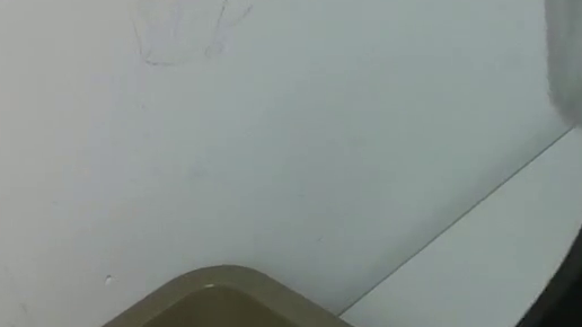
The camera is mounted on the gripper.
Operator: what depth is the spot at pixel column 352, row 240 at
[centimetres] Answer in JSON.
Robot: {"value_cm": 56.8}
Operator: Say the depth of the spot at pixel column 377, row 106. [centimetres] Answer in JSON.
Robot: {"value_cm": 53.8}
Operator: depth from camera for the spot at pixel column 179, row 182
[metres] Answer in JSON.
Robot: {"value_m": 0.467}
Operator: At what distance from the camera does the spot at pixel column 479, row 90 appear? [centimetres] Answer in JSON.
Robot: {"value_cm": 59.1}
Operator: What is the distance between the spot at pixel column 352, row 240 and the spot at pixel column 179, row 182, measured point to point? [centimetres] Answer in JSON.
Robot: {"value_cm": 13.6}
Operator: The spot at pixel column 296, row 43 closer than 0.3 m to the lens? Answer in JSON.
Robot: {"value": false}
